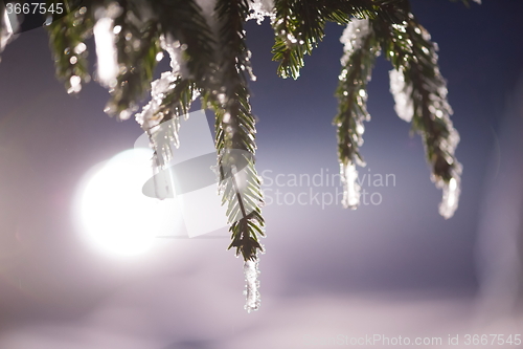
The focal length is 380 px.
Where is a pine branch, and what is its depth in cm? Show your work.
Location: (424, 102)
Edges: (405, 7), (453, 213)
Span in pixels = sqrt((453 - 405)^2 + (213 - 7)^2) = 212 px
Actual span: about 12.5 cm
Distance = focal length * actual span / span in pixels = 380 * 12.5 / 212 = 22.4 cm
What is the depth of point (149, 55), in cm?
20.6
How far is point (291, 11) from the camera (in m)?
0.303
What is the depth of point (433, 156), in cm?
20.5
